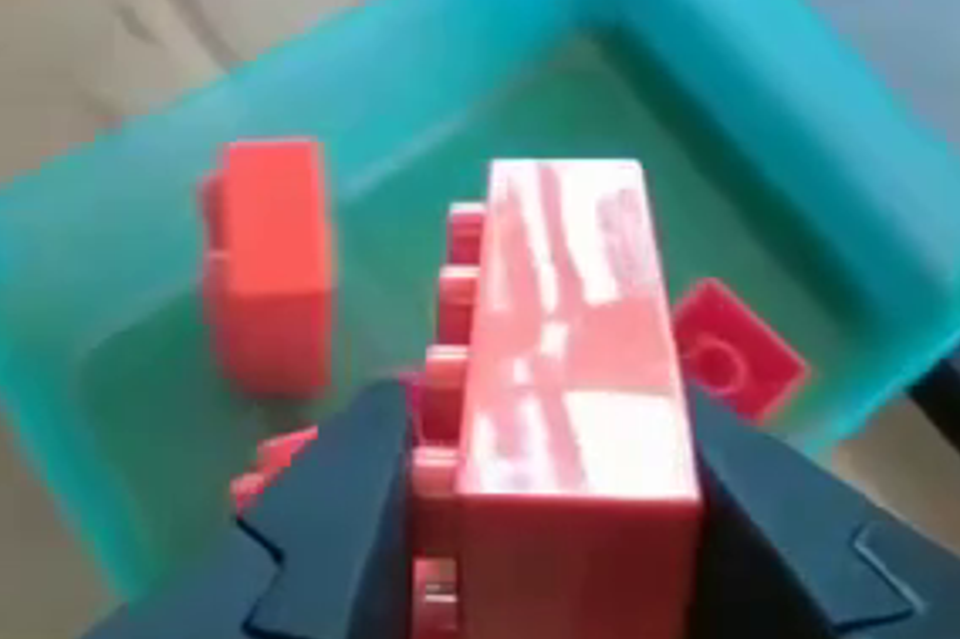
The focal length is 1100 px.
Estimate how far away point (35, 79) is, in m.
0.287
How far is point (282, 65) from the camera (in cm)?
22.6
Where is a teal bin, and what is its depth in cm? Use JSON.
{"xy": [606, 35], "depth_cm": 30.1}
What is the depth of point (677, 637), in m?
0.084
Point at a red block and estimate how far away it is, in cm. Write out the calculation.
Position in the image: (748, 370)
Edge pixels: (680, 305), (784, 402)
Size in pixels = sqrt((784 - 680)^2 + (402 - 305)^2) = 142 px
Physical size: about 3.2 cm
Depth = focal length * physical size / size in pixels = 1100 * 3.2 / 142 = 24.8 cm
